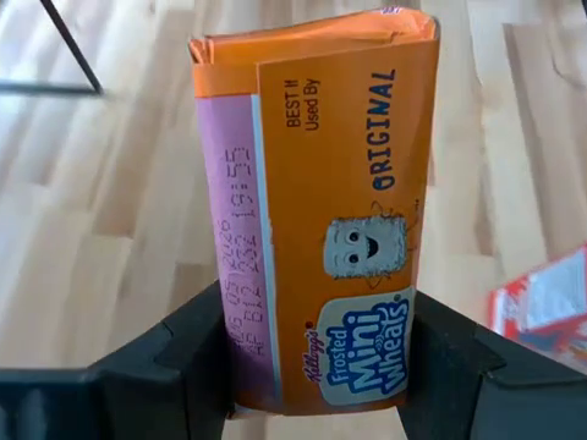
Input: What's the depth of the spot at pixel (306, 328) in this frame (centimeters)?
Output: ~6.9 centimeters.
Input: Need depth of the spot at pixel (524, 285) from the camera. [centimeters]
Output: ~27.2 centimeters.
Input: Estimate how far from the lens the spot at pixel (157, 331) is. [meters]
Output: ~0.069 meters.
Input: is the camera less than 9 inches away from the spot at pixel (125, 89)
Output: No.
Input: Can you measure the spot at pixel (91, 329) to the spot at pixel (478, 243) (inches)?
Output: ~12.9 inches.
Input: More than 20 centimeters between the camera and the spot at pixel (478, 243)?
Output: Yes.
